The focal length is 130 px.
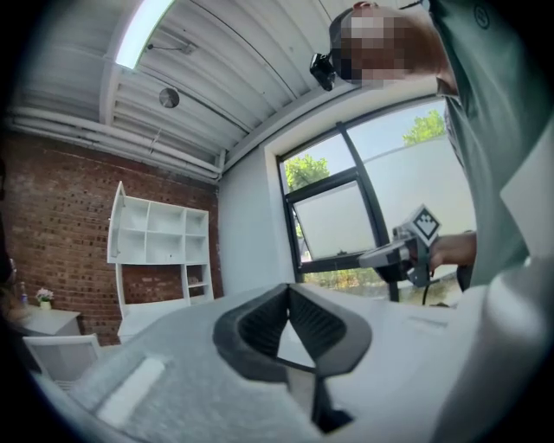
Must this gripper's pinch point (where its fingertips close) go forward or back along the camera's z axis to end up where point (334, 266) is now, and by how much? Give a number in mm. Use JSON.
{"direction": "forward", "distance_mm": 1088}

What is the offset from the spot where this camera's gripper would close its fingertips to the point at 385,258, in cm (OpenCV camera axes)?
(17.5, 1.6, 8.4)

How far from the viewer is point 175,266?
1314 mm

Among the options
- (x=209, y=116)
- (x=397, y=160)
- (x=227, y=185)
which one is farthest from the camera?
(x=227, y=185)

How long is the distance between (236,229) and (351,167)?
1.552m

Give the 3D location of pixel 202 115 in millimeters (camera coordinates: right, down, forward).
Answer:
(-985, -1279, 1199)

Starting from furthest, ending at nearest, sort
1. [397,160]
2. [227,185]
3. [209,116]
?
1. [227,185]
2. [209,116]
3. [397,160]

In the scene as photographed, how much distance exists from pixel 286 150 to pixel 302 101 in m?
0.663

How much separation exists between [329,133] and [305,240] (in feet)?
4.520

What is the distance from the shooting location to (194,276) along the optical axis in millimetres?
1474

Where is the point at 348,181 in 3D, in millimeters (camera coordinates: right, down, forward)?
(683, -401, 1250)

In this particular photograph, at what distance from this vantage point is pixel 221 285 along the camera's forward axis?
1.745 m

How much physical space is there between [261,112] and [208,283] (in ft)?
7.229

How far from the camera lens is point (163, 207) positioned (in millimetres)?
1183

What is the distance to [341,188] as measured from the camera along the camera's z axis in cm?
137.4

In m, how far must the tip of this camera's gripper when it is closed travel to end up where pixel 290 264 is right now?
1.350

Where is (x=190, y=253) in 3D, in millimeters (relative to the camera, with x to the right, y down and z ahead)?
(-1193, 435, 1473)

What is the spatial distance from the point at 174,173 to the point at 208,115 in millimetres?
967

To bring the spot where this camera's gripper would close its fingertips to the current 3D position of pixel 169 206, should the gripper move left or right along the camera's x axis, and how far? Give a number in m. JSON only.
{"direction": "left", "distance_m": 1.290}

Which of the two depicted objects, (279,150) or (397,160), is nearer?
(397,160)

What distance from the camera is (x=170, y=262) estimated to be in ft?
3.563

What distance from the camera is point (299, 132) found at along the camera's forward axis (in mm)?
1443

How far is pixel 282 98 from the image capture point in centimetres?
121.6

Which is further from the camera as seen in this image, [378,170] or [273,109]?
[273,109]

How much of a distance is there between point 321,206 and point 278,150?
0.975m

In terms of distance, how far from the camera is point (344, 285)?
3.856 ft

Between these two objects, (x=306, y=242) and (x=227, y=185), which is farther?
(x=227, y=185)
